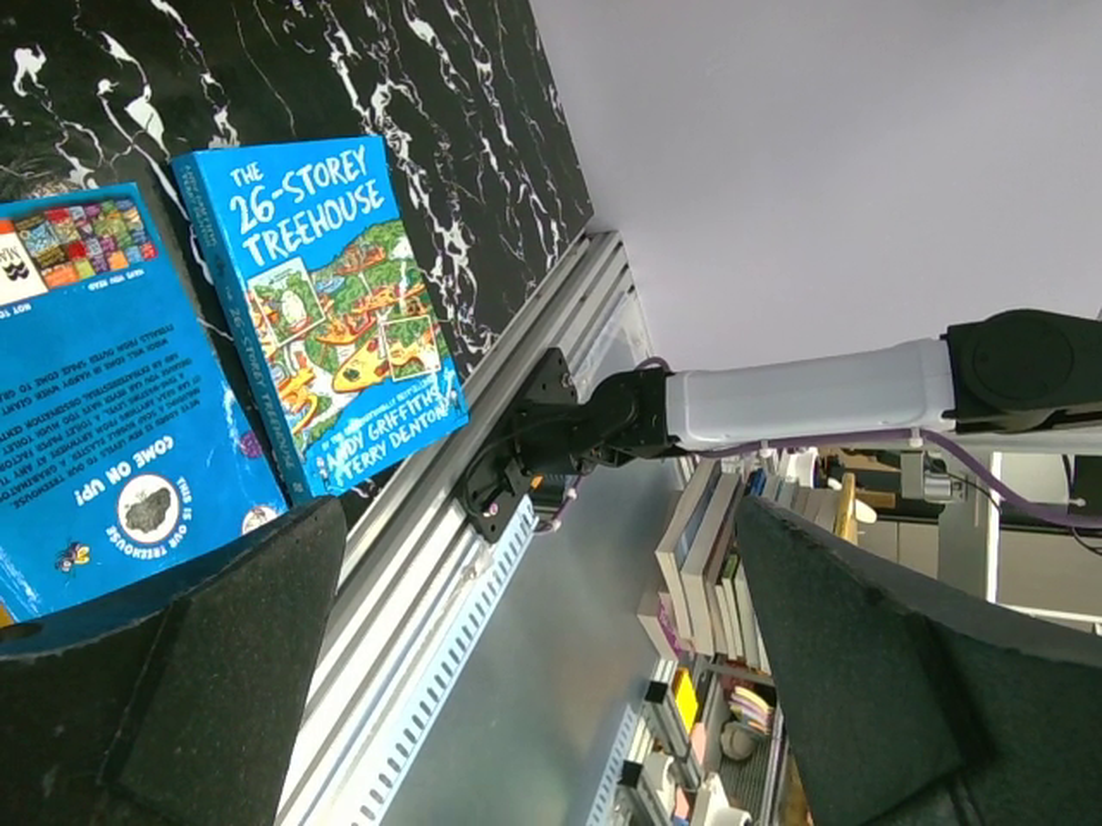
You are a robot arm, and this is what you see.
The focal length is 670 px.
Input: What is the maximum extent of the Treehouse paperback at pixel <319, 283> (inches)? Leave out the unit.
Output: 7.7
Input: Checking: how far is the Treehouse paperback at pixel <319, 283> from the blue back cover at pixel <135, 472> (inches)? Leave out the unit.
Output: 6.0
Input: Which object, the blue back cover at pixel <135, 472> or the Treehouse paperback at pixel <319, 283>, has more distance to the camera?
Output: Treehouse paperback
